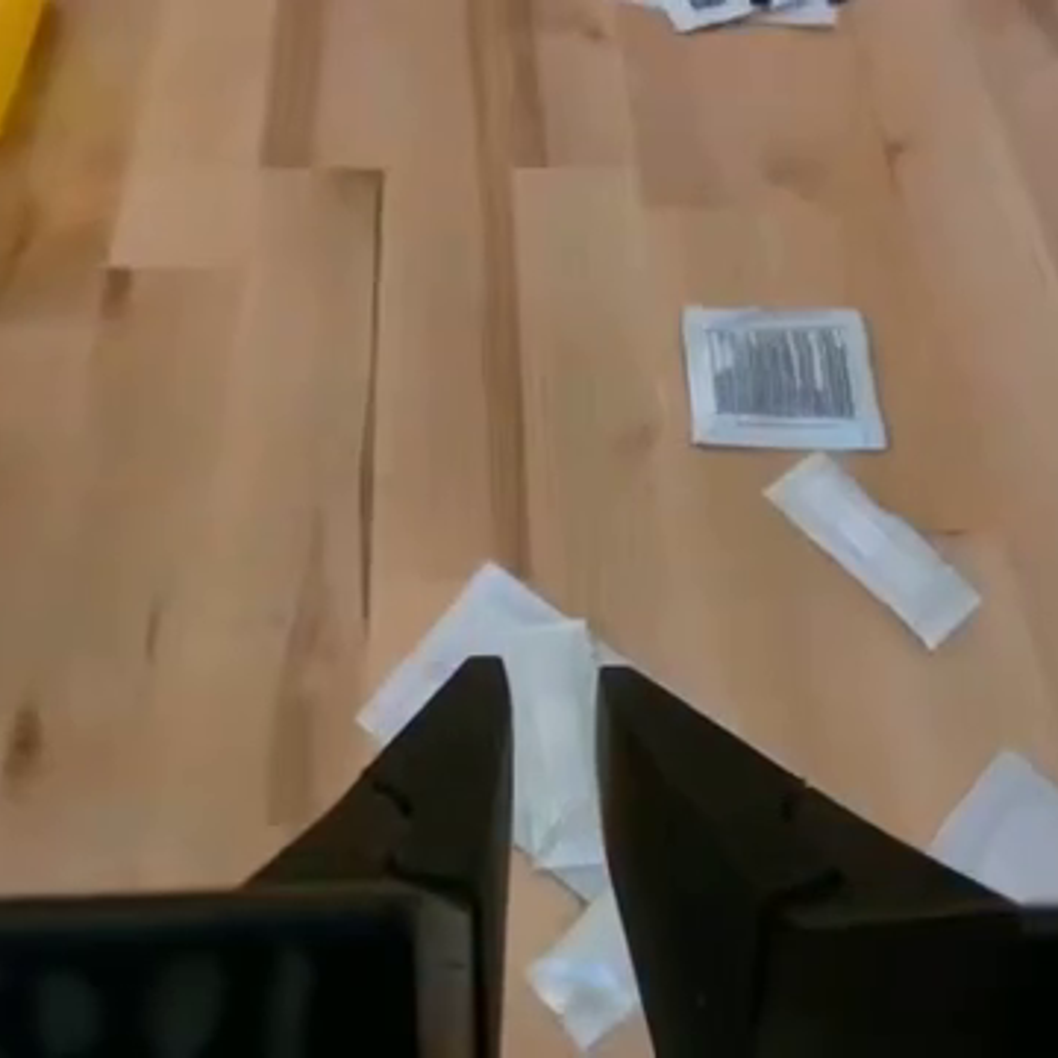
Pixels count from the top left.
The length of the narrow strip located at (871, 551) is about 6.0 centimetres.
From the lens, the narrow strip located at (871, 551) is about 25.9 centimetres away.
